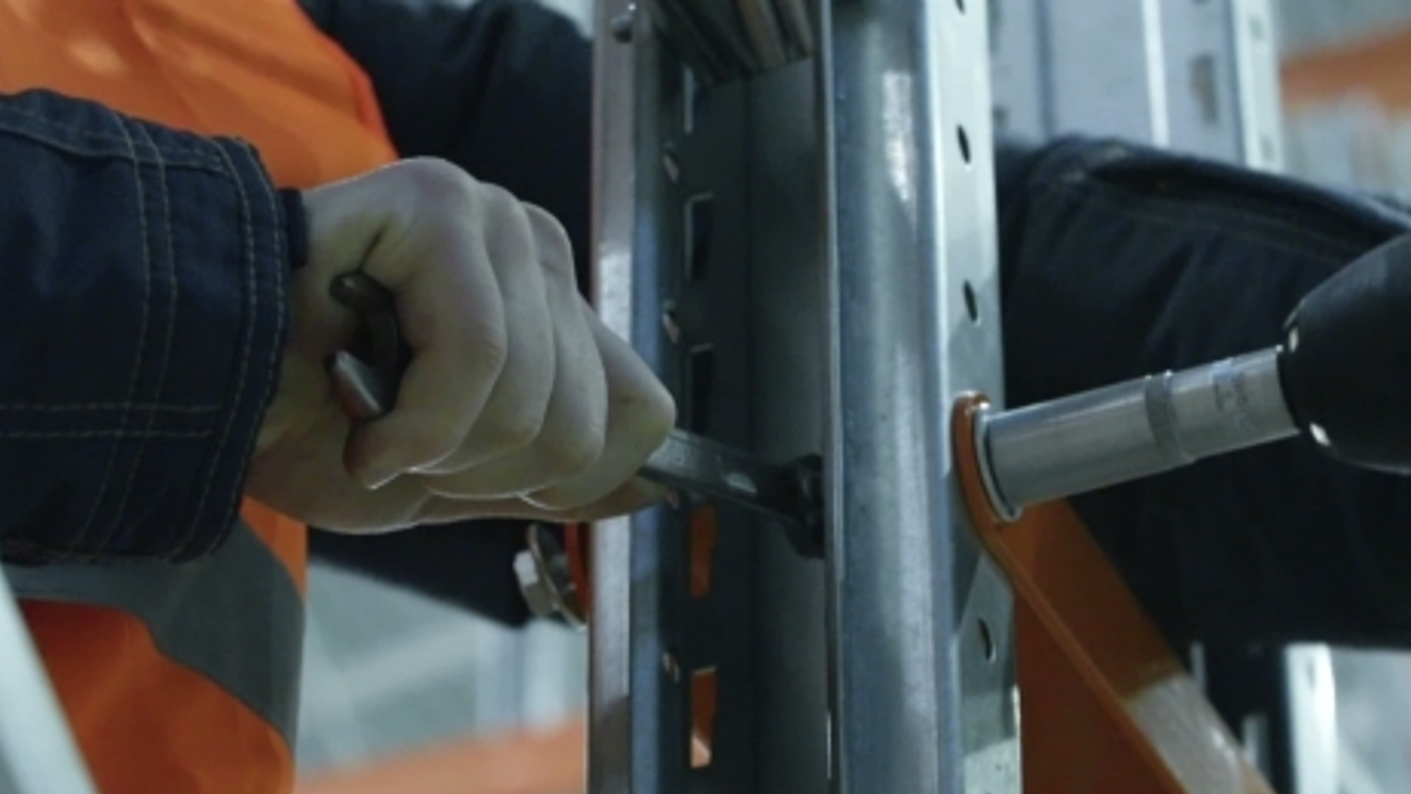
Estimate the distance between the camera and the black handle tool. 112.7 centimeters
